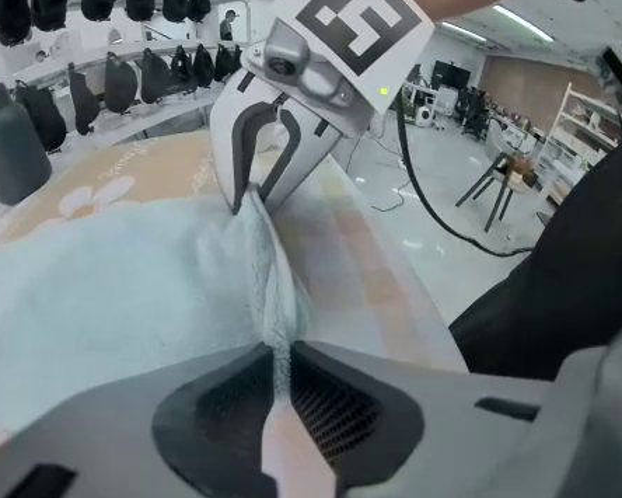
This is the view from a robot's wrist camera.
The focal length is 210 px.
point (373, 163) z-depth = 2.321 metres
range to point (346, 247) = 0.188 metres
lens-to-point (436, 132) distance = 3.794 metres
